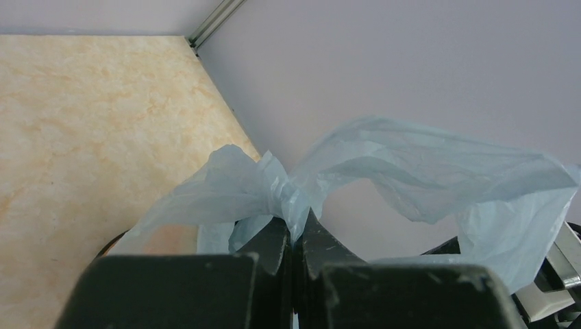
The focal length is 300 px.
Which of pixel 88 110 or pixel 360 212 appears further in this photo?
pixel 360 212

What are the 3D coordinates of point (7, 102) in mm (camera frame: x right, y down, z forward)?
(-420, -91, 428)

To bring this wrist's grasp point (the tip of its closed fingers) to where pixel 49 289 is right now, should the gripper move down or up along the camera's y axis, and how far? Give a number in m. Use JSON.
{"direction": "down", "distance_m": 0.143}

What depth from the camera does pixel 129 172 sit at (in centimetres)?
52.6

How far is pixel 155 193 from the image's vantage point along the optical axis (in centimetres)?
54.9

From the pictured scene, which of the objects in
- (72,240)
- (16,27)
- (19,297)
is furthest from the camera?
(16,27)

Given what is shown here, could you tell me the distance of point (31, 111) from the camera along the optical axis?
0.447m

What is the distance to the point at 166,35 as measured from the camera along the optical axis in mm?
751

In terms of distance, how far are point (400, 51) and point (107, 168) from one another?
25.33 inches

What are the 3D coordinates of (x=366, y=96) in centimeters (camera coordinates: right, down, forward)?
(17.7, -16.9, 74.2)

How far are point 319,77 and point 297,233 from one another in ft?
2.346

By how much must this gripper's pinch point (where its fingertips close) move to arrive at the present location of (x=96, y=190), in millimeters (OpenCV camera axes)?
(-321, 22, 323)

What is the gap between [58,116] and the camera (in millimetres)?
472

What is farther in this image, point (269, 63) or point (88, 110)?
point (269, 63)

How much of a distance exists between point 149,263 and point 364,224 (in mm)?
894

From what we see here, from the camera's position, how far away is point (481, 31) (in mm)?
598

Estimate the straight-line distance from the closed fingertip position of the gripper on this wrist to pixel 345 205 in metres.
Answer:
0.755

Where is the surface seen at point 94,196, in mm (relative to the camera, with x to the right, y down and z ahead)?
(-320, 51, 466)

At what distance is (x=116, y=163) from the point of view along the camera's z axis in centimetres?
51.6

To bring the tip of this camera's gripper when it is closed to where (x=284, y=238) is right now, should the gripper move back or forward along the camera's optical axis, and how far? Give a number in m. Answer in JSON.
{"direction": "back", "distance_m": 0.054}

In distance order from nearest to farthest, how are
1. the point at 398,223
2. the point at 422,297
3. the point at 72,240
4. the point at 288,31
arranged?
1. the point at 422,297
2. the point at 72,240
3. the point at 288,31
4. the point at 398,223

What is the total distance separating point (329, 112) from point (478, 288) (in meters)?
0.780

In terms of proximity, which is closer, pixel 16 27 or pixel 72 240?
pixel 72 240

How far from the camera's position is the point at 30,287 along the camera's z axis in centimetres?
36.8

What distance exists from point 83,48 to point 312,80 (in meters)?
0.500

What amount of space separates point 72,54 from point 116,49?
0.311ft

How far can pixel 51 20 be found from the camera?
49.9 centimetres
